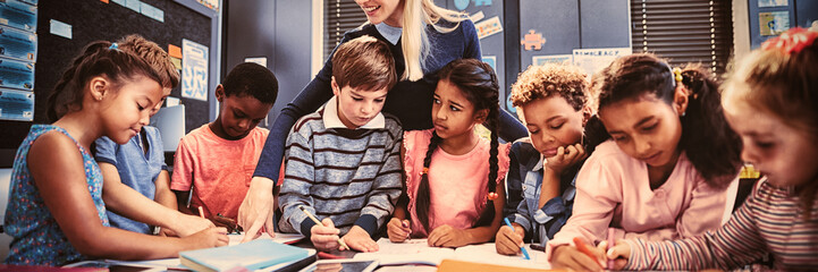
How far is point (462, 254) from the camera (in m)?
0.845
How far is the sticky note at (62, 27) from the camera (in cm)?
167.4
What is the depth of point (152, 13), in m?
2.125
